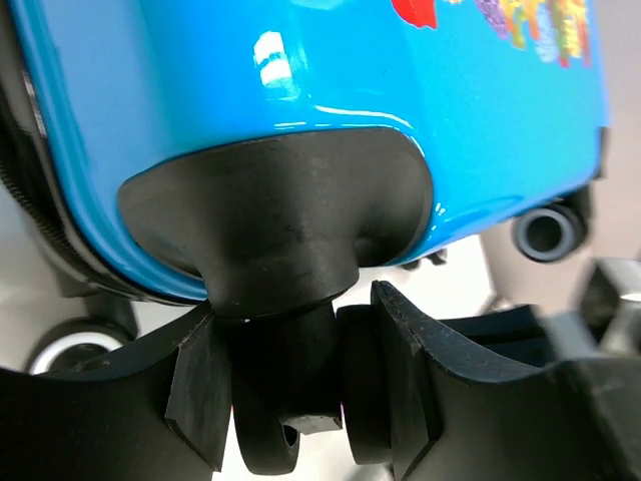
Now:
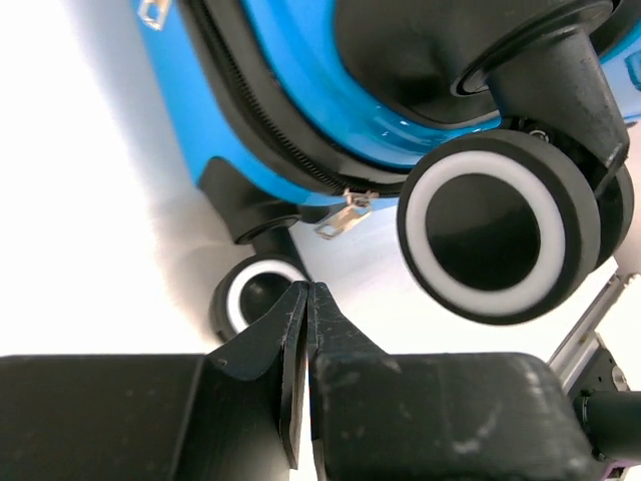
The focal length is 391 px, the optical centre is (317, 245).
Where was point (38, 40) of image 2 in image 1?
out of view
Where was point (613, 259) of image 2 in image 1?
[492, 286]
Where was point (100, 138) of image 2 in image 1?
out of view
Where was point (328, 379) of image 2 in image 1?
on the gripper
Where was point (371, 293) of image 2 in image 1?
hidden
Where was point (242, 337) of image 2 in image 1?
on the gripper
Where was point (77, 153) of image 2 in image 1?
out of view
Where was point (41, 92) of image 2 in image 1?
out of view
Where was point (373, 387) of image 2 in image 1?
on the gripper
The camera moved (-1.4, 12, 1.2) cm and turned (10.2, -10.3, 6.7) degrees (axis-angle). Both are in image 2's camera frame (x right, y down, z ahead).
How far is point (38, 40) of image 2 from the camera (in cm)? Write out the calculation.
Same point in image 1: out of view, so can't triangulate
Estimated depth ~ 22.6 cm
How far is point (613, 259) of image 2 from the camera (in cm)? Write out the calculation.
Same point in image 1: (492, 286)
Lens distortion: too large to triangulate
Estimated depth ~ 57.3 cm
